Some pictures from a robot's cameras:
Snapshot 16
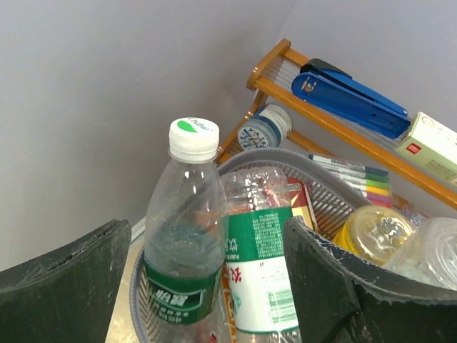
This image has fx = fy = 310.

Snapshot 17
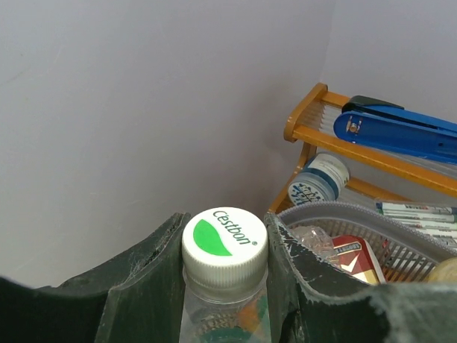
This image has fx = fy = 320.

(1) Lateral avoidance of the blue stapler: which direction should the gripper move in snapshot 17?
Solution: left
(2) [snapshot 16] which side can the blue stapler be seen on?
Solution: right
